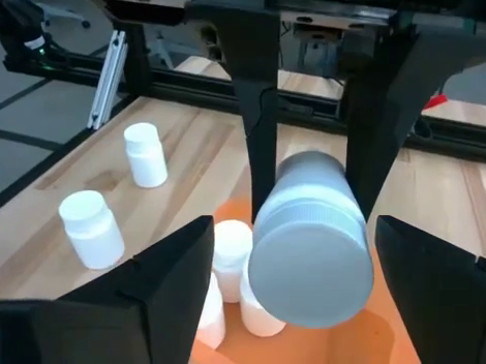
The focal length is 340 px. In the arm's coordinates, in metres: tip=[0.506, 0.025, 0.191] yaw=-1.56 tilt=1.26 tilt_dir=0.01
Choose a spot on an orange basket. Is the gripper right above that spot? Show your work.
Orange basket: at (370, 339)
Going straight down, the gripper lands at: (302, 232)
Offset right in the picture ≈ 0.077 m
Offset up in the picture ≈ 0.060 m (measured in the arm's xy plane; from this camera angle, the point appears below the landing spot)
Picture right, in the arm's axes = (cos(yaw), sin(yaw)) = (cos(-1.56), sin(-1.56)) = (0.011, -1.000)
Picture up, in the arm's axes = (-sin(yaw), cos(yaw)) = (1.000, 0.011)
Move = offset right × picture right + offset up × picture up = 0.077 × (0.011, -1.000) + 0.060 × (1.000, 0.011) = (0.061, -0.076) m
New position = tip + move = (0.506, 0.025) + (0.061, -0.076) = (0.567, -0.051) m
Length of the move = √(0.061² + (-0.076)²) = 0.097 m
Lined up (within 0.02 m)? 0.097 ≥ 0.02, so no
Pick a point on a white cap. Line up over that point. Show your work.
White cap: at (141, 134)
Going straight down, the gripper lands at: (302, 232)
Offset right in the picture ≈ -0.151 m
Offset up in the picture ≈ 0.243 m
Picture right, in the arm's axes = (cos(yaw), sin(yaw)) = (cos(-1.56), sin(-1.56)) = (0.011, -1.000)
Picture up, in the arm's axes = (-sin(yaw), cos(yaw)) = (1.000, 0.011)
Move = offset right × picture right + offset up × picture up = -0.151 × (0.011, -1.000) + 0.243 × (1.000, 0.011) = (0.241, 0.154) m
New position = tip + move = (0.506, 0.025) + (0.241, 0.154) = (0.747, 0.179) m
Length of the move = √(0.241² + 0.154²) = 0.286 m
Lined up before moving (within 0.02 m)? 0.286 ≥ 0.02, so no
